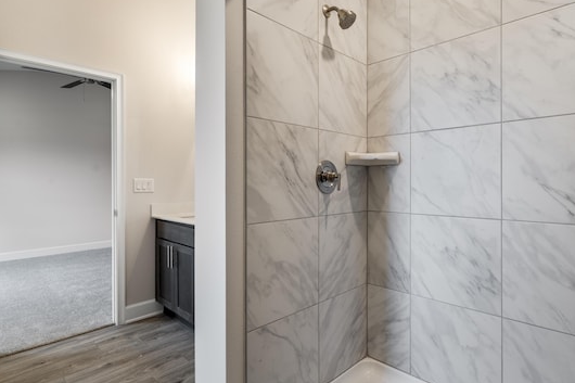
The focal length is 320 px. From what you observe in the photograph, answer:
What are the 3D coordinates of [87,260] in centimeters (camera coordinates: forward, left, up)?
(478, 284, -98)

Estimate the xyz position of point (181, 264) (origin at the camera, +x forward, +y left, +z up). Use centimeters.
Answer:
(253, 81, -56)

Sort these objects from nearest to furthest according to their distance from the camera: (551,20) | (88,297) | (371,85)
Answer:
1. (551,20)
2. (371,85)
3. (88,297)

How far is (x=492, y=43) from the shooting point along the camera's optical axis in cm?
123

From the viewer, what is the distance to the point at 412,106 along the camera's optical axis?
58.2 inches

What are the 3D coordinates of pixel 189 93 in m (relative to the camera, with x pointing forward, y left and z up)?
(3.04, 0.92, 0.93)

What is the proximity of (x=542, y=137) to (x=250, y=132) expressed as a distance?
1094mm

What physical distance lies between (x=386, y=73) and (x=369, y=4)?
1.32ft

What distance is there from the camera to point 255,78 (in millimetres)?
1189

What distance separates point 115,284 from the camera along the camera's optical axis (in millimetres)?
2701

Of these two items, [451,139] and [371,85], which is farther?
[371,85]

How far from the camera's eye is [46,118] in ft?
17.2

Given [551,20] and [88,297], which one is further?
[88,297]

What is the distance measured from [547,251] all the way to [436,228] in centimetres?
41

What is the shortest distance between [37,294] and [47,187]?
254 cm

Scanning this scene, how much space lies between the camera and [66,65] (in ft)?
8.04

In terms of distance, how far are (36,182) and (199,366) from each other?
5308mm

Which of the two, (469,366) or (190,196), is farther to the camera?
(190,196)

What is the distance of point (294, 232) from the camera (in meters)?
1.33

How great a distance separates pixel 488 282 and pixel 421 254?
0.30m

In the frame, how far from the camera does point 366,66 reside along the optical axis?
1.66m

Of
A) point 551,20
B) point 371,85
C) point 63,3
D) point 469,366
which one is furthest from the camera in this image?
point 63,3

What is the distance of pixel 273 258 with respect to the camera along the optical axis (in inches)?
49.8
